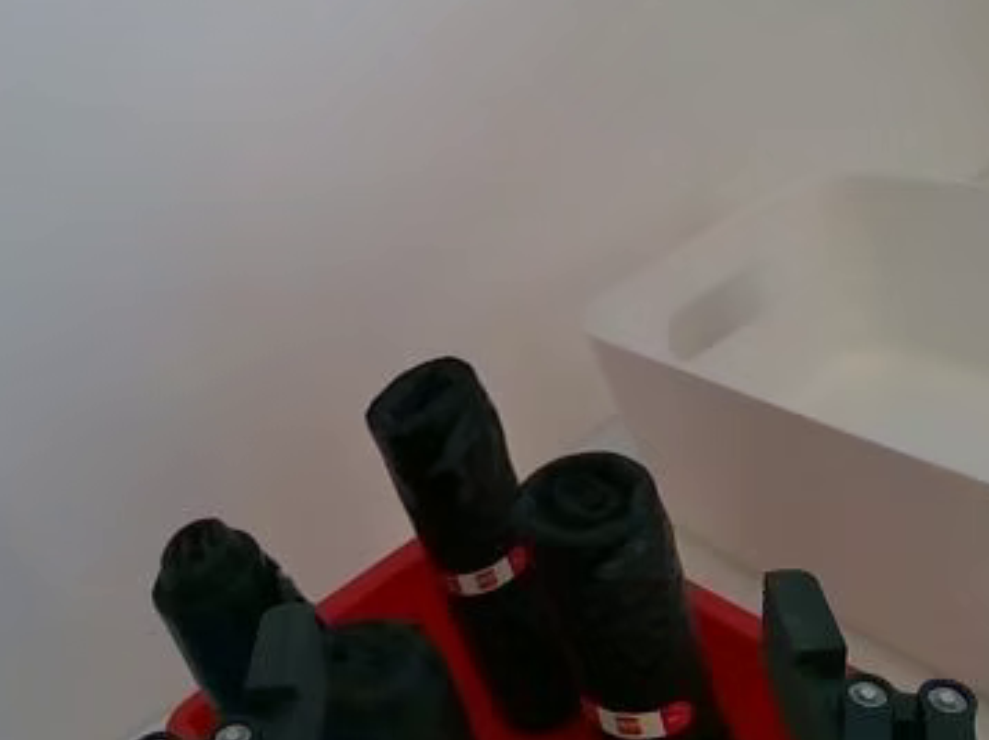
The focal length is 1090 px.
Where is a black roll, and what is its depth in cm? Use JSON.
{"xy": [432, 418], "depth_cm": 37.4}
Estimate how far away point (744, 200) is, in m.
0.689
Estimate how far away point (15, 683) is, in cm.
46.2
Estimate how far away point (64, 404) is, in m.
0.462
